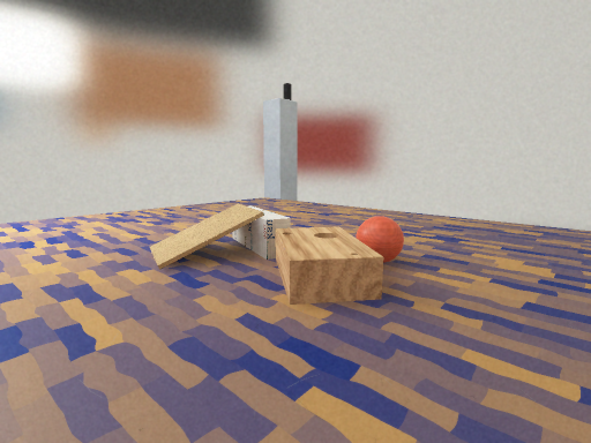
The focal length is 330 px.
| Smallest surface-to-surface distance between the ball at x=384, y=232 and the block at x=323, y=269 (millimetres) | 13 |
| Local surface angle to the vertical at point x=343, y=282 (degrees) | 0 |
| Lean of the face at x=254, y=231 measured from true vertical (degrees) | 0 |
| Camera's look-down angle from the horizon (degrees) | 10 |
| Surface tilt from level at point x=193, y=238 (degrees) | 22 |
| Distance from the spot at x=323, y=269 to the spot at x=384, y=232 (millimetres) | 125 |
